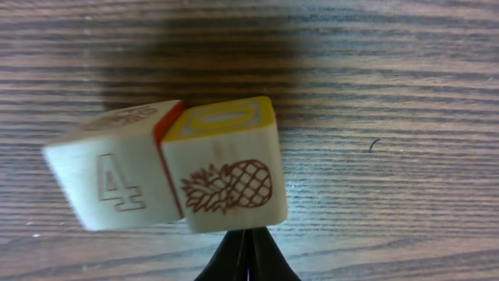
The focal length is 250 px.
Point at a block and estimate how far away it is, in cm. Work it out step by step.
Location: (221, 140)
Opposite edges: (171, 174), (280, 158)
Size in pixels = √((280 − 171)² + (174 − 158)²) = 110 px
Physical size ≈ 2.8 cm
Distance from the camera = focal length × physical size ÷ size in pixels = 250 × 2.8 ÷ 110 = 6.4 cm
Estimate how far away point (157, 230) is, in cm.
11.3
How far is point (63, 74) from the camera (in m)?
0.09
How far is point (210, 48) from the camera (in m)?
0.08
